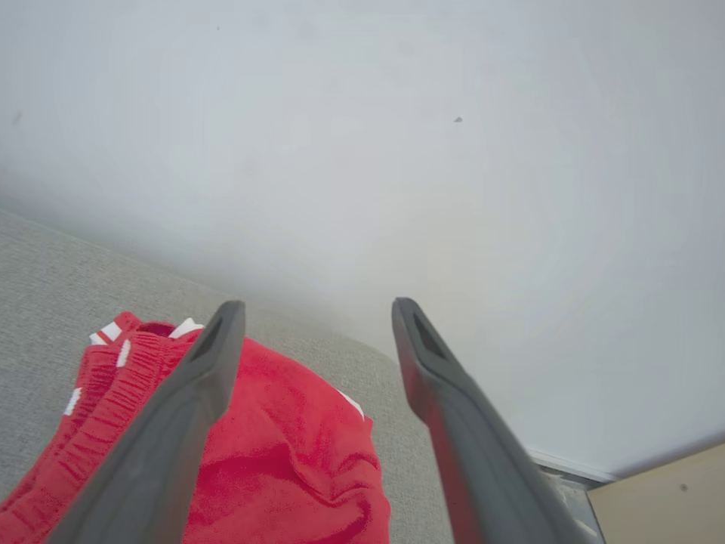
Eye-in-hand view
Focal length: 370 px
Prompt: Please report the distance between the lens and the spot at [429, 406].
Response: 8.1 centimetres

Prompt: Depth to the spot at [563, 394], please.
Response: 61.6 centimetres

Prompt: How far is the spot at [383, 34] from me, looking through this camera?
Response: 31.5 centimetres

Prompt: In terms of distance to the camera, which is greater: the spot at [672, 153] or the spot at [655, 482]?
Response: the spot at [655, 482]

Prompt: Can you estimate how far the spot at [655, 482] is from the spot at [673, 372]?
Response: 35.0 centimetres

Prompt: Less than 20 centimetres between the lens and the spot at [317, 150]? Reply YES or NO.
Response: NO

